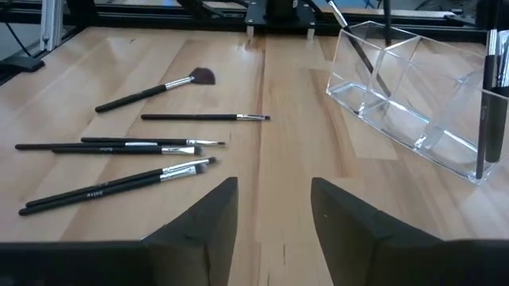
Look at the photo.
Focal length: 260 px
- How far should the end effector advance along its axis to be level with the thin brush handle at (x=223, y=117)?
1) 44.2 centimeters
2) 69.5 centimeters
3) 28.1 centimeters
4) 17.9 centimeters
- 4)
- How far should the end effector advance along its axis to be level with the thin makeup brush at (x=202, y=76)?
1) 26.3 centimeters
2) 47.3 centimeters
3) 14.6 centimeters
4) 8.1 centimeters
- 1)
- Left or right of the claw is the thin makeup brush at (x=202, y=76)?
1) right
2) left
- 2)
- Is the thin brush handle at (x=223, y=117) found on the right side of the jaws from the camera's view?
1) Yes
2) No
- 2)
